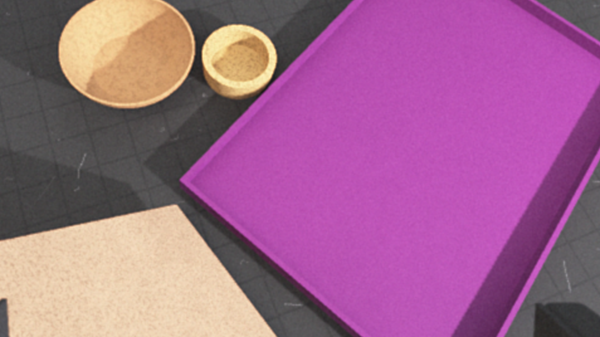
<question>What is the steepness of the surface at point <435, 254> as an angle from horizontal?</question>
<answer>about 0 deg</answer>
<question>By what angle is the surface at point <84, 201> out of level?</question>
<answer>about 0 deg</answer>
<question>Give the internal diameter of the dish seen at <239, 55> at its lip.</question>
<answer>about 4 cm</answer>
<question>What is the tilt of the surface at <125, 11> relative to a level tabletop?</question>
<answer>about 56 deg</answer>
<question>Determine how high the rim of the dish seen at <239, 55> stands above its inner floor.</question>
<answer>about 2 cm</answer>
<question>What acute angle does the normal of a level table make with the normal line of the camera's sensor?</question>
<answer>about 23 deg</answer>
